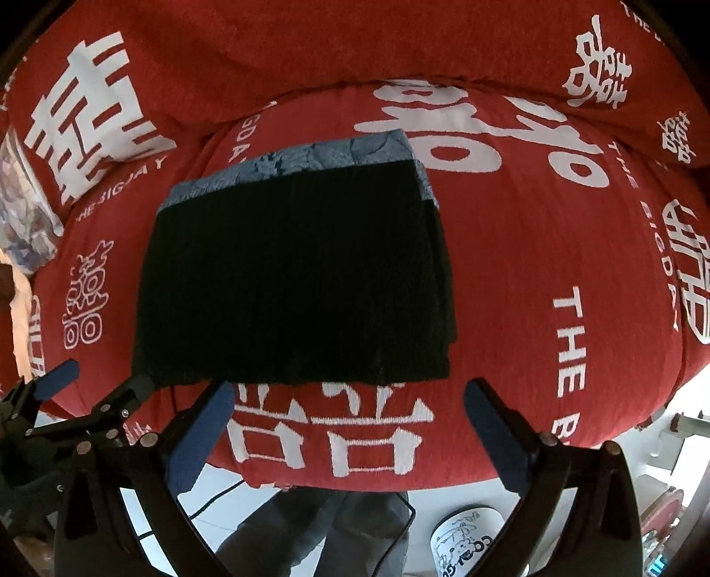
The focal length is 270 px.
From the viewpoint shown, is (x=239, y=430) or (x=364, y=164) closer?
(x=364, y=164)

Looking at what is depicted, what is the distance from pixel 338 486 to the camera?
9.67 inches

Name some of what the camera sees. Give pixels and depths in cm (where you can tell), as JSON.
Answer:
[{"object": "cable", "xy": [391, 546]}, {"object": "red sofa cover", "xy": [533, 275], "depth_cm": 22.1}, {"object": "grey cloth", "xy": [311, 156], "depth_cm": 20.2}]

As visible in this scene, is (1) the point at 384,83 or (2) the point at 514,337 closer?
(2) the point at 514,337

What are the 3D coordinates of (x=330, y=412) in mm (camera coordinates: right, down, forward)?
(-16, 99, 233)

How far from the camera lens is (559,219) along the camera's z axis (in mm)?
225

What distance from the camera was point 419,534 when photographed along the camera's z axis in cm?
66.5

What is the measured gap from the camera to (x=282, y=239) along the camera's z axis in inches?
7.69

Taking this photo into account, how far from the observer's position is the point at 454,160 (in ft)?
0.85

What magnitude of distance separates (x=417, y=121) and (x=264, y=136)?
0.681 ft

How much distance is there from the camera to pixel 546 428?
0.666 ft

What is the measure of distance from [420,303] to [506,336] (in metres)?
0.12

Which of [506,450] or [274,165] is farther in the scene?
[274,165]

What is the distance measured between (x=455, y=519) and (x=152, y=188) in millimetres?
1120

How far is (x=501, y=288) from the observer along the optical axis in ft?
0.74

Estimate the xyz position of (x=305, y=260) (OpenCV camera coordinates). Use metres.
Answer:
(-0.031, -0.030, 0.187)

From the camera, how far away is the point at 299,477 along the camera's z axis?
0.821 feet

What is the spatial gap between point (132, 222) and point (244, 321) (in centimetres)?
33.9
